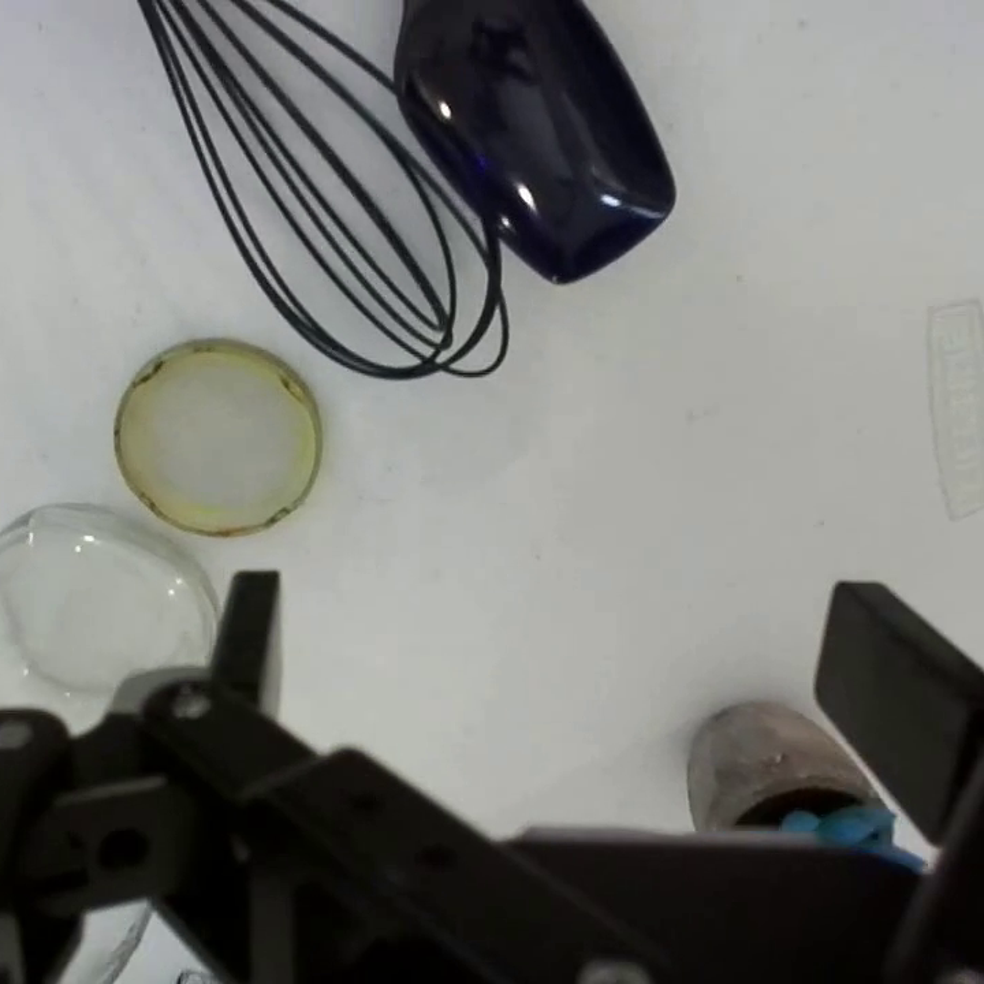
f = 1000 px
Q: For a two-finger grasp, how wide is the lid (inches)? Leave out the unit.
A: 2.6
